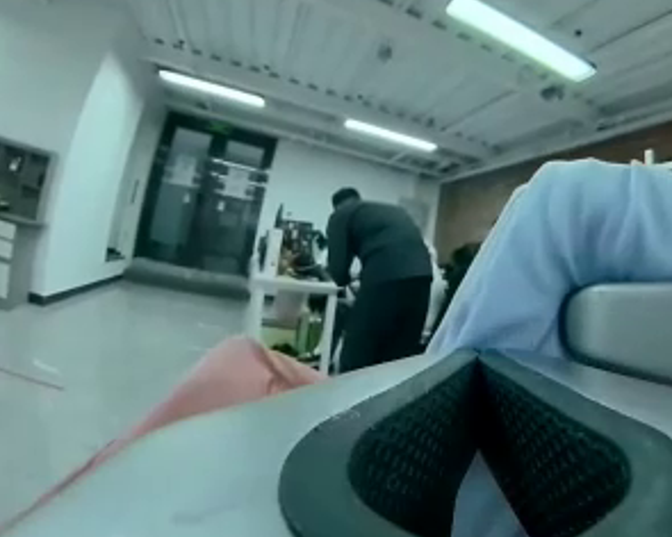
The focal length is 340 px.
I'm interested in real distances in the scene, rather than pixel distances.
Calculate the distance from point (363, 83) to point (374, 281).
Around 297 cm
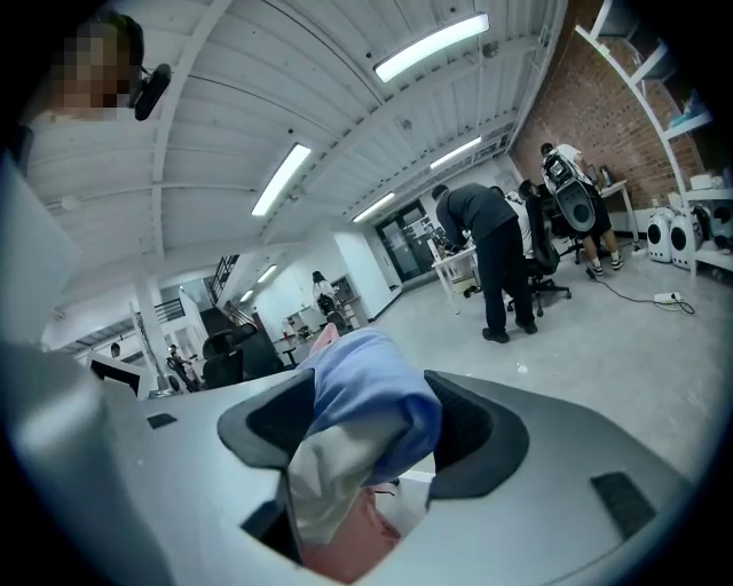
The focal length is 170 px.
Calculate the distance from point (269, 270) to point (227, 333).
Around 448 cm
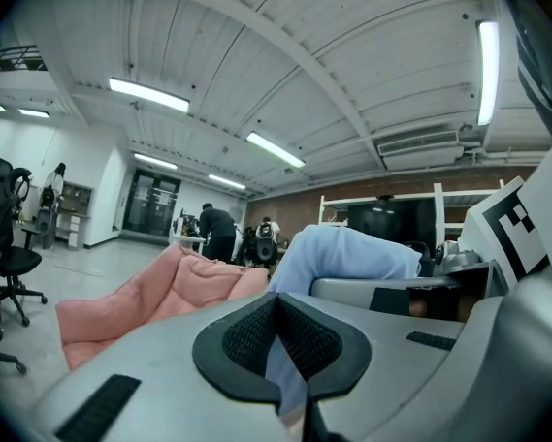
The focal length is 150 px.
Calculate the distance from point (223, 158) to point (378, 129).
Around 366 cm
